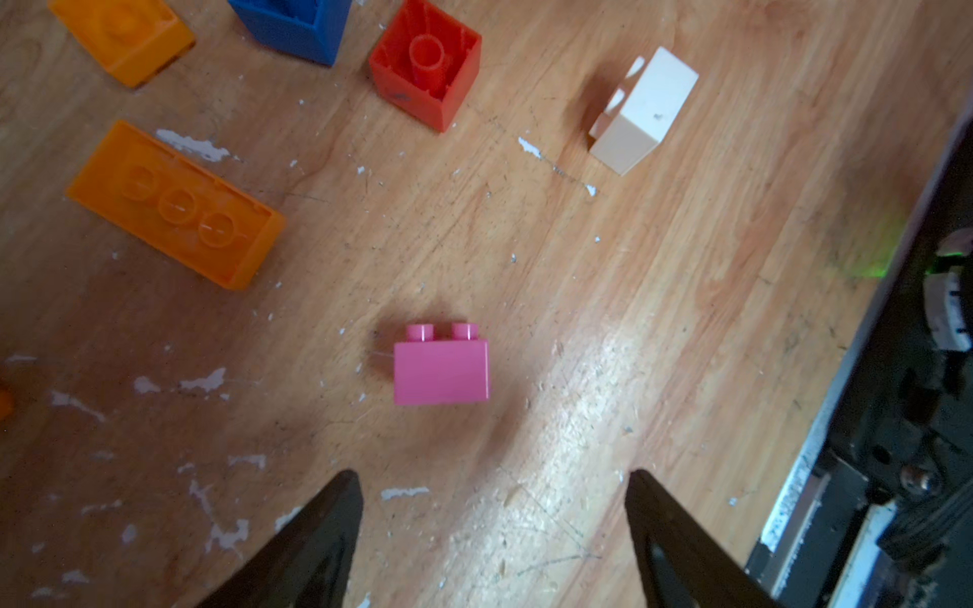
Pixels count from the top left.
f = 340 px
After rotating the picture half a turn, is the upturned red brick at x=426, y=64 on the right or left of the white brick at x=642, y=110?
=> right
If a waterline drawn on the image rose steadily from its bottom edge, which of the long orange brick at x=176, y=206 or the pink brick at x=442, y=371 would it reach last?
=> the long orange brick
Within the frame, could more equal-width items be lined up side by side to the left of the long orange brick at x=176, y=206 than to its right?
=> no
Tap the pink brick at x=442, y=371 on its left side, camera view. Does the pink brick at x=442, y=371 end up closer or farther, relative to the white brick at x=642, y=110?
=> closer
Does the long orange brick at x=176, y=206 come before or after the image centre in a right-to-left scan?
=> after
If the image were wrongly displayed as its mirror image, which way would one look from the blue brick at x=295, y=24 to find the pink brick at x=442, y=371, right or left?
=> left
